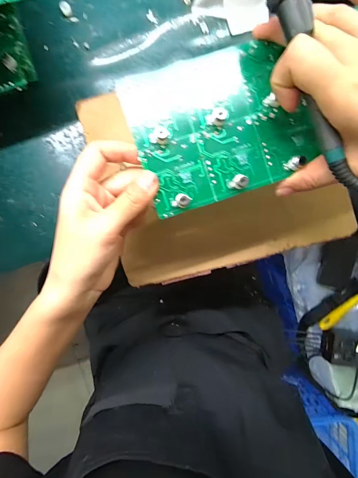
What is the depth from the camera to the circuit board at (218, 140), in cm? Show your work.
Edges: (141, 165), (303, 111)
Real span across the view ≈ 12.8 cm
Apparent span = √((303 - 141)² + (165 - 111)²) = 171 px
Focal length ≈ 280 px
Distance from the camera = focal length × real span / apparent span = 280 × 12.8 / 171 = 21.0 cm
